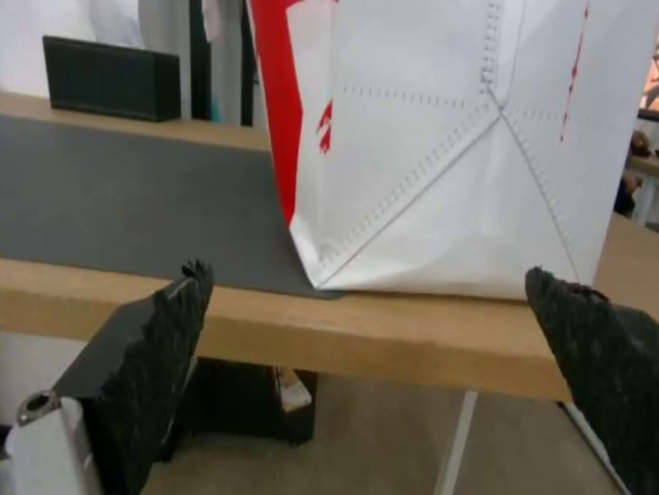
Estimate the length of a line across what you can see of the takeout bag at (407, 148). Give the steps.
True size ≈ 21.9 cm
Opposite edges: (272, 148), (626, 148)
Apparent size = 626 − 272 = 354 px
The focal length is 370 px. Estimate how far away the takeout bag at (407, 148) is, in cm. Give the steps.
Distance from the camera = focal length × true size ÷ apparent size = 370 × 21.9 ÷ 354 = 22.9 cm
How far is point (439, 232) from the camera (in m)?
0.22
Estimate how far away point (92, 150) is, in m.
0.47
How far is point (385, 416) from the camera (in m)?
1.40
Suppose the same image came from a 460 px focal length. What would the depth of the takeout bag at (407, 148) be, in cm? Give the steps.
Distance from the camera = focal length × true size ÷ apparent size = 460 × 21.9 ÷ 354 = 28.5 cm
